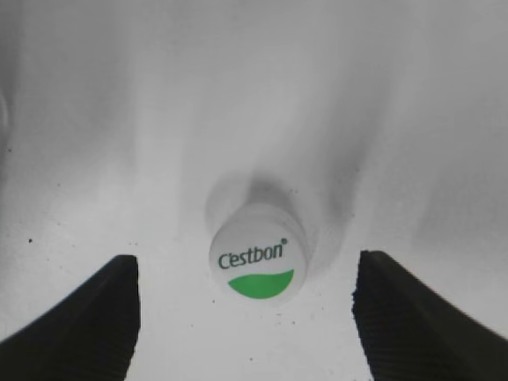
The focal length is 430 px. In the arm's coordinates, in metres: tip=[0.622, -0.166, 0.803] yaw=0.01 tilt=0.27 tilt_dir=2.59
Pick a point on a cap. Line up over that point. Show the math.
Cap: pixel (258, 255)
Going straight down, the gripper lands at: (255, 270)
Offset right in the picture ≈ 0.001 m
Offset up in the picture ≈ 0.005 m
Picture right, in the arm's axes = (cos(yaw), sin(yaw)) = (cos(0.01), sin(0.01)) = (1.000, 0.010)
Picture up, in the arm's axes = (-sin(yaw), cos(yaw)) = (-0.010, 1.000)
Move = offset right × picture right + offset up × picture up = 0.001 × (1.000, 0.010) + 0.005 × (-0.010, 1.000) = (0.001, 0.005) m
Goal = tip + move = (0.622, -0.166) + (0.001, 0.005) = (0.623, -0.161) m
Distance to move = √(0.001² + 0.005²) = 0.005 m
Already lined up (within 0.02 m)? 0.005 < 0.02, so yes
